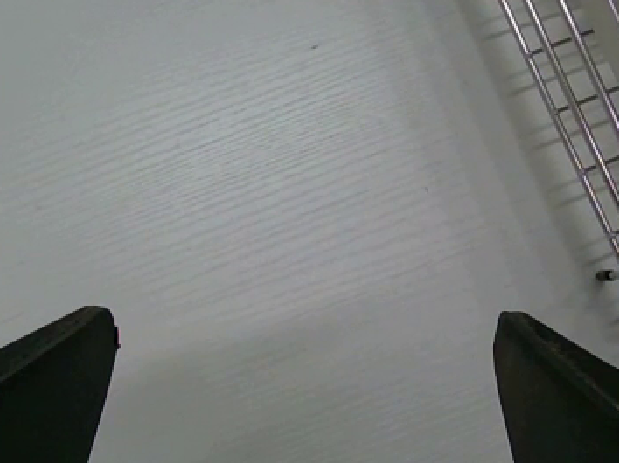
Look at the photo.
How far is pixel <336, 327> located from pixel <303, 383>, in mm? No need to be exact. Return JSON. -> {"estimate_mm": 29}
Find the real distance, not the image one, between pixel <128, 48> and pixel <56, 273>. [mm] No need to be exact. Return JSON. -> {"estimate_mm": 109}
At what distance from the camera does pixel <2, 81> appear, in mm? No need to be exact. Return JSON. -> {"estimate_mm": 315}
